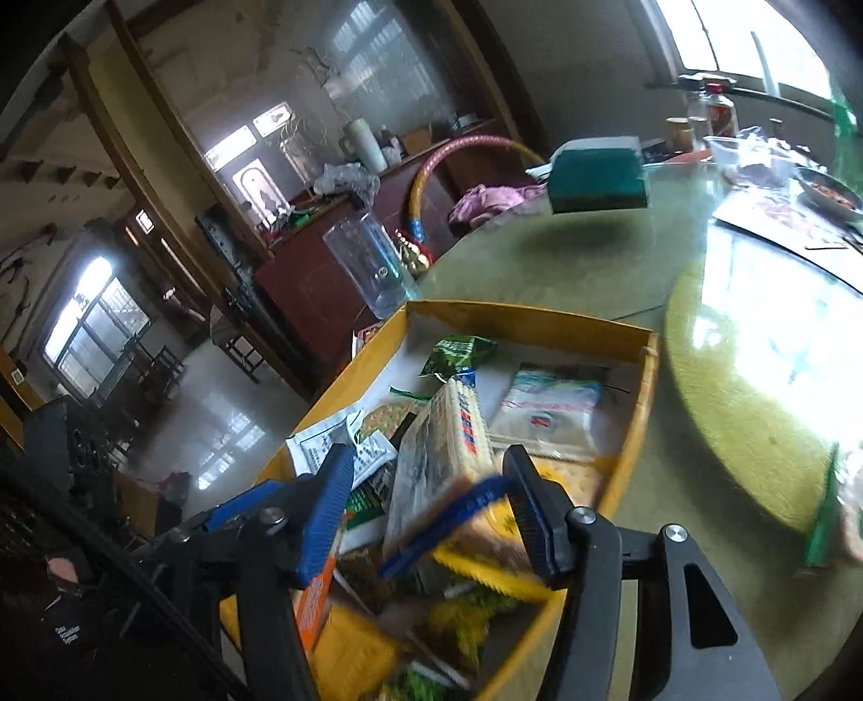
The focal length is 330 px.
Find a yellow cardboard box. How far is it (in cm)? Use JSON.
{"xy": [529, 318], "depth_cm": 24.0}
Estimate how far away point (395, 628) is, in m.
0.142
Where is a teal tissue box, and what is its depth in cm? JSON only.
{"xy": [598, 173], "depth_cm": 33.0}
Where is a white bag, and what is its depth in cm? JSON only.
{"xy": [550, 410], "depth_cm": 19.2}
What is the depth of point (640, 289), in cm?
27.5
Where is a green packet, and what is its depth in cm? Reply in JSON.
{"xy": [458, 350], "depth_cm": 26.1}
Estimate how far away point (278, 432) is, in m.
1.757
